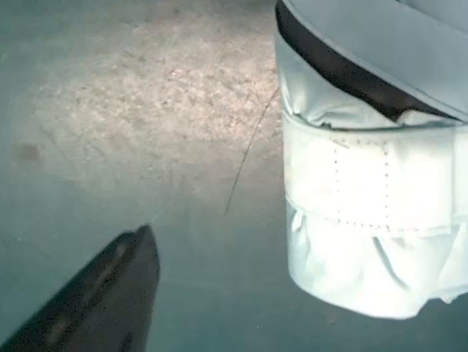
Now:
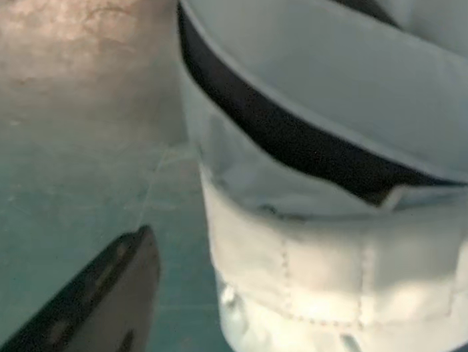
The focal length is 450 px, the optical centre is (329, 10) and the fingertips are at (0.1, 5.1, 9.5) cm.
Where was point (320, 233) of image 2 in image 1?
[358, 142]
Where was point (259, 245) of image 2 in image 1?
[319, 157]
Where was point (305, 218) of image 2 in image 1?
[349, 130]
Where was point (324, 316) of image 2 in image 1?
[362, 219]
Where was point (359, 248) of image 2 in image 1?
[384, 154]
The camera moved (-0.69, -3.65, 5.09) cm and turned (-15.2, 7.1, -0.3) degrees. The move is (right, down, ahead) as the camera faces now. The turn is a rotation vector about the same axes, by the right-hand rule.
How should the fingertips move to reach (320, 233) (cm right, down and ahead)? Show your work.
In image 1: (358, 142)
Lens distortion: small
Corrected for the turn = (358, 142) rotated by (15.2, -7.1, 0.3) degrees = (301, 19)
Parallax in y = 19 - 233 = -214 px
Pixels from centre = 19 - 10 = 9 px
Depth = (focal length · move down - pixels from centre · move ahead) / parallax = (450 · (-3.65) - 9 · 5.09) / (-214) = (-1642.5 - 45.81) / (-214) = -1688.31 / (-214) = 7.9 cm
Right of the camera ≈ -0.2 cm
Down from the camera ≈ 3.7 cm
Offset = (right, down, depth) - fingertips = (-0.2, 3.7, 7.9) - (0.1, 5.1, 9.5) = (-0.3, -1.4, -1.6) cm
Would the fingertips close on that exact spot? no
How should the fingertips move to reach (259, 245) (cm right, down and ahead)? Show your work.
In image 1: (319, 157)
Lens distortion: small
Corrected for the turn = (319, 157) rotated by (15.2, -7.1, 0.3) degrees = (264, 33)
Parallax in y = 33 - 245 = -212 px
Pixels from centre = 33 - 10 = 23 px
Depth = (focal length · move down - pixels from centre · move ahead) / parallax = (450 · (-3.65) - 23 · 5.09) / (-212) = (-1642.5 - 117.07) / (-212) = -1759.57 / (-212) = 8.3 cm
Right of the camera ≈ -1.3 cm
Down from the camera ≈ 4.1 cm
Offset = (right, down, depth) - fingertips = (-1.3, 4.1, 8.3) - (0.1, 5.1, 9.5) = (-1.4, -1.0, -1.2) cm
Would the fingertips close on that exact spot? maybe
